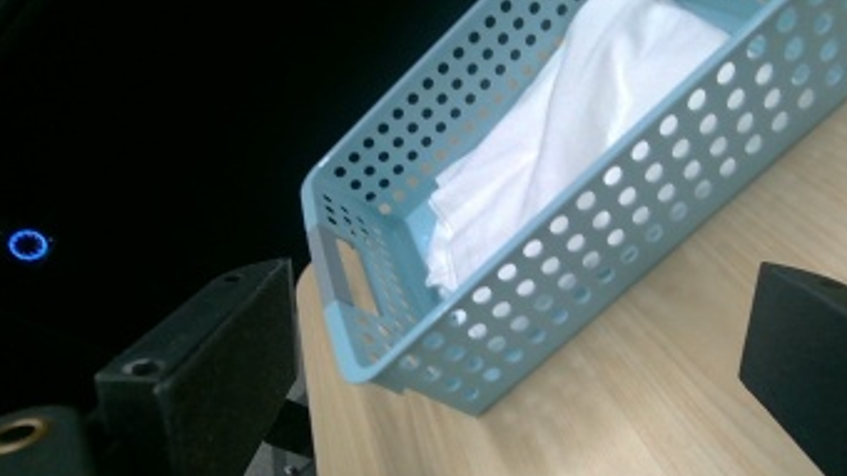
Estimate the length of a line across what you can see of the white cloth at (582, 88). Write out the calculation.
True span ~ 21.2 cm
Edge pixels: (434, 228), (674, 3)
Span in the image = sqrt((674 - 434)**2 + (228 - 3)**2) = 329 px
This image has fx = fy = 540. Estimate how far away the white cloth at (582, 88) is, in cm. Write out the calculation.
Depth = focal length * true span / span in the image = 540 * 21.2 / 329 = 34.8 cm
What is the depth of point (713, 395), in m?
0.23
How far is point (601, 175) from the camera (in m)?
0.23
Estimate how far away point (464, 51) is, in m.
0.38
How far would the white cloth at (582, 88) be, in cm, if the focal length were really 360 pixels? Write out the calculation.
Depth = focal length * true span / span in the image = 360 * 21.2 / 329 = 23.2 cm
